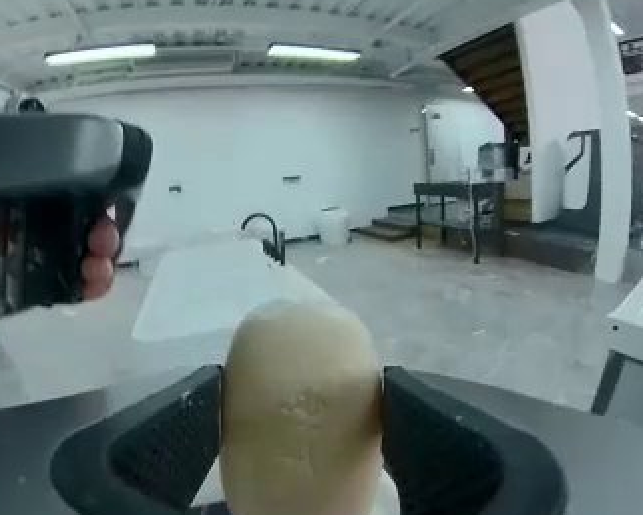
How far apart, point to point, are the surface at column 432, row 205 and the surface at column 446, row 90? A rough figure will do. 2.5 metres
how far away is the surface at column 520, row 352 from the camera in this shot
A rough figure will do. 1.6 metres
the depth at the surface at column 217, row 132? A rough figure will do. 3.8 metres
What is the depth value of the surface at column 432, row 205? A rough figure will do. 4.8 metres
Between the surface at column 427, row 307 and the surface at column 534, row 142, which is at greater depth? the surface at column 534, row 142
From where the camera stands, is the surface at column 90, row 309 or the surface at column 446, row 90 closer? the surface at column 90, row 309
